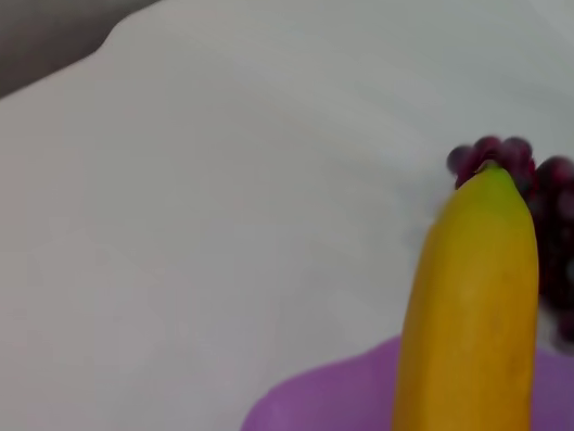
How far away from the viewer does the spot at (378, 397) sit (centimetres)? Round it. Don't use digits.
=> Twenty-four centimetres
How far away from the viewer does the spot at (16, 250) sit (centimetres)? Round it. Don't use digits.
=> Thirty-six centimetres
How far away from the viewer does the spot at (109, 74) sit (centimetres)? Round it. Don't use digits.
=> Forty-eight centimetres
